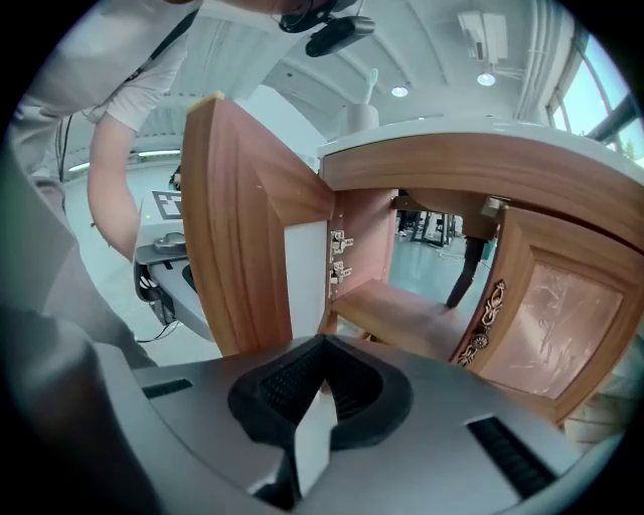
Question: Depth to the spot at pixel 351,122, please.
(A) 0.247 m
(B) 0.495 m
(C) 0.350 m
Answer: (A) 0.247 m

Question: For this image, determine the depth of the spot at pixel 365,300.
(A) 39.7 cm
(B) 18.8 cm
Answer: (A) 39.7 cm

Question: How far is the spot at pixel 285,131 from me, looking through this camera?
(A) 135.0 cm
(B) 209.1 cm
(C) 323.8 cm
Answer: (C) 323.8 cm

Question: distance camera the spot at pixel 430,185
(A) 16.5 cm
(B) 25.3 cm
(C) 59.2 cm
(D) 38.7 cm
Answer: (A) 16.5 cm

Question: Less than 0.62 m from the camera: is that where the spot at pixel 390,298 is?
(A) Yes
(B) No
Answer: (A) Yes

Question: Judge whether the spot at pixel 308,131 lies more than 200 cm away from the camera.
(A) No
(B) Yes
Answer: (B) Yes

